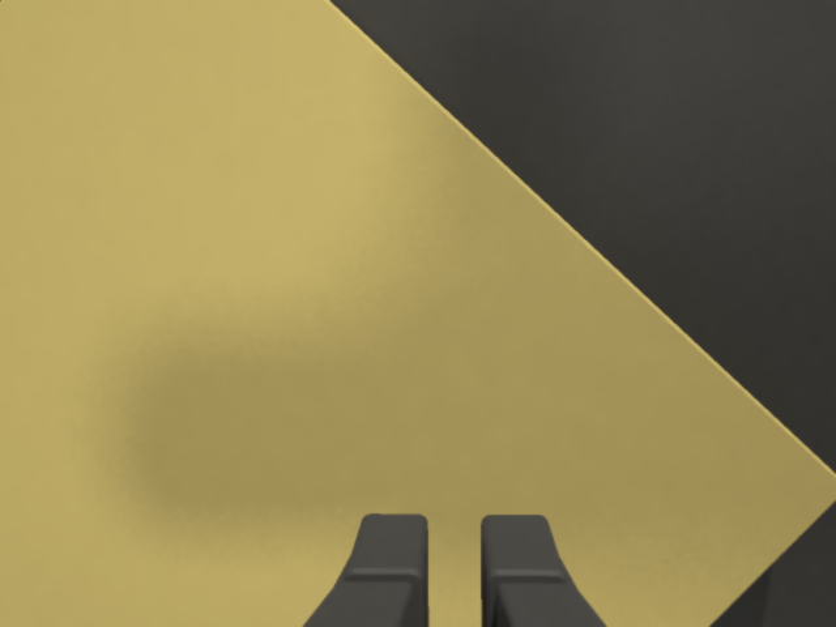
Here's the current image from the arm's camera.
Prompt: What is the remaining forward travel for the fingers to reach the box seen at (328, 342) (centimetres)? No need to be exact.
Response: 4 centimetres in the pointing direction.

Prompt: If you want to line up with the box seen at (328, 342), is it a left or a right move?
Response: Left, that's it.

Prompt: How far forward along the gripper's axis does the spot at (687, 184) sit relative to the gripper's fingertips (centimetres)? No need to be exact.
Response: Something like 8 centimetres.

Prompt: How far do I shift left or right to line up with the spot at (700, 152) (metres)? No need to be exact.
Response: 0.06 metres to the right, more or less.

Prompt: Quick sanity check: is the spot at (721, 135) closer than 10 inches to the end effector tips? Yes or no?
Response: Yes.

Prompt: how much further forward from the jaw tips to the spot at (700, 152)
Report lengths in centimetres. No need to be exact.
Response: Still 8 centimetres.

